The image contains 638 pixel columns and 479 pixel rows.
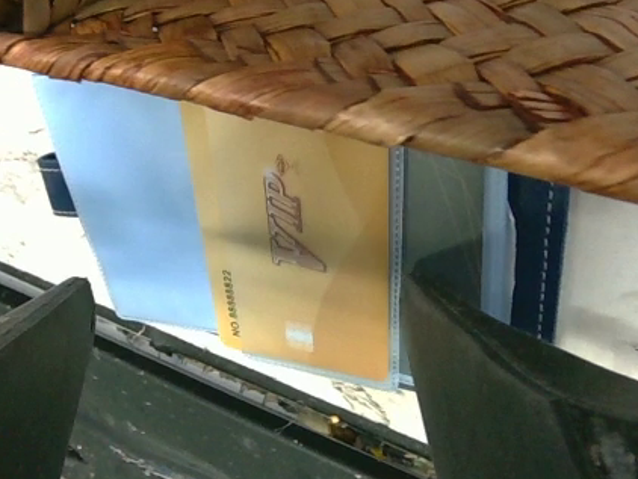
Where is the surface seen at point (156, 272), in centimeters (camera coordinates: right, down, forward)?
(-5.4, 1.1, 19.5)

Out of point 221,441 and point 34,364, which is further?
point 221,441

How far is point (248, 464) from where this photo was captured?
254 millimetres

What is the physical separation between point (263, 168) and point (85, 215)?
7.8cm

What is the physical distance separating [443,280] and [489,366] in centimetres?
5.0

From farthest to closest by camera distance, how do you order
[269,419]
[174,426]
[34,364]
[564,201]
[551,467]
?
[174,426], [269,419], [564,201], [34,364], [551,467]

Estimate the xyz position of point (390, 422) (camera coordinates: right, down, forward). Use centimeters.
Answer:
(2.3, 5.8, 19.5)

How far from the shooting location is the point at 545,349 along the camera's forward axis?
9.8 cm

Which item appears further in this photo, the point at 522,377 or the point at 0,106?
the point at 0,106

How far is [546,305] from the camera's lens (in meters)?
0.148

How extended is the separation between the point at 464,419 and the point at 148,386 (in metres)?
0.188

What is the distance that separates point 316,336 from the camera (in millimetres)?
174

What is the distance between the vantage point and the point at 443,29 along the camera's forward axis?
78mm

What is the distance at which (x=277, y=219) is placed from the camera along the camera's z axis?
0.156 m

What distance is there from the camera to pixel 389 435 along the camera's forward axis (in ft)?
0.728

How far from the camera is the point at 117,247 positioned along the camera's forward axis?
196mm

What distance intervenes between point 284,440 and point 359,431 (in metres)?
0.029

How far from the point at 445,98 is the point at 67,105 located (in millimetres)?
142

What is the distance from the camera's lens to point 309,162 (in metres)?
0.143

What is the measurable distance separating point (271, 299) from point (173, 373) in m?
0.107

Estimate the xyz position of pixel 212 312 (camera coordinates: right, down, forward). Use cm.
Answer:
(-3.5, 2.4, 19.3)

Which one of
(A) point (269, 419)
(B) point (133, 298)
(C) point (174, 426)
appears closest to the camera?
(B) point (133, 298)

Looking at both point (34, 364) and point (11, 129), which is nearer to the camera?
point (34, 364)
